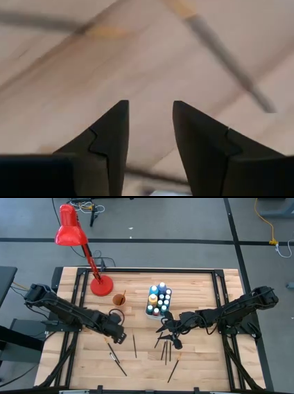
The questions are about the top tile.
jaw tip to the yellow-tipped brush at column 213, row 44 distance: 12 cm
